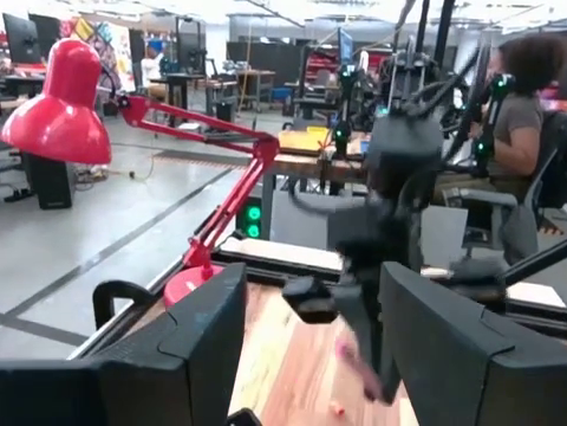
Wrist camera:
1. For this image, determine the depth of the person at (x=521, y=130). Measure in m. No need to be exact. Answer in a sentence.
From where the picture was taken, the person at (x=521, y=130) is about 1.8 m away.
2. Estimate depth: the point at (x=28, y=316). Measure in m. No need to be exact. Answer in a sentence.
The depth of the point at (x=28, y=316) is 2.0 m.
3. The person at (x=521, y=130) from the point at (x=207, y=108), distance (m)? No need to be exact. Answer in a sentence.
Going straight from the person at (x=521, y=130) to the point at (x=207, y=108) covers 4.1 m.
